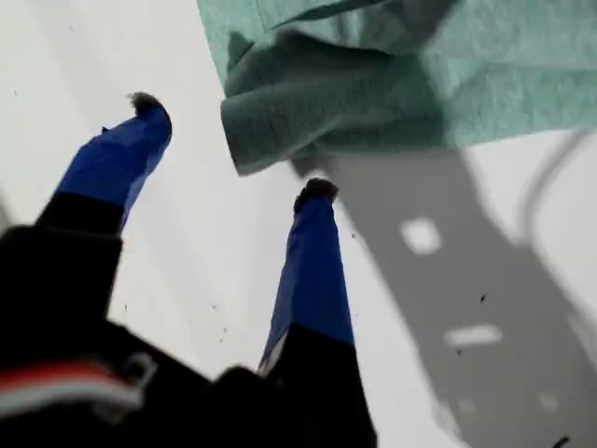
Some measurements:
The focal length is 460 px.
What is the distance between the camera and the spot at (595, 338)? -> 7.4 inches from the camera.
